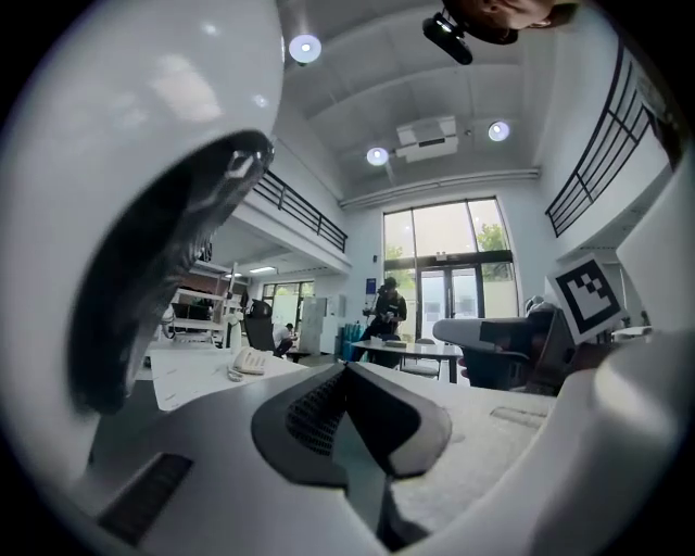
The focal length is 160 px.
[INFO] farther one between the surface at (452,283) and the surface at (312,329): the surface at (312,329)
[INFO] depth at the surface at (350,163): 4.71 m
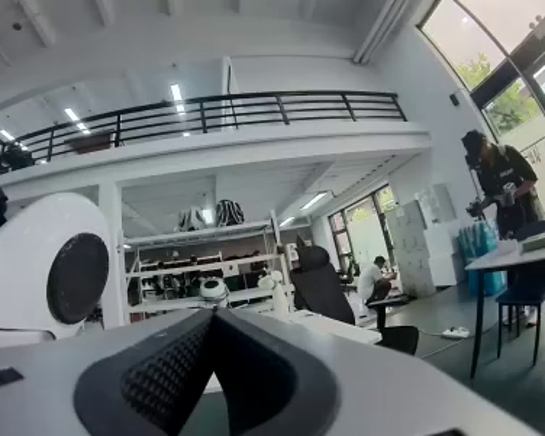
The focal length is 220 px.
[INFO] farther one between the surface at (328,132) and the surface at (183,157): the surface at (328,132)
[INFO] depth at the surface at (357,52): 4.01 m
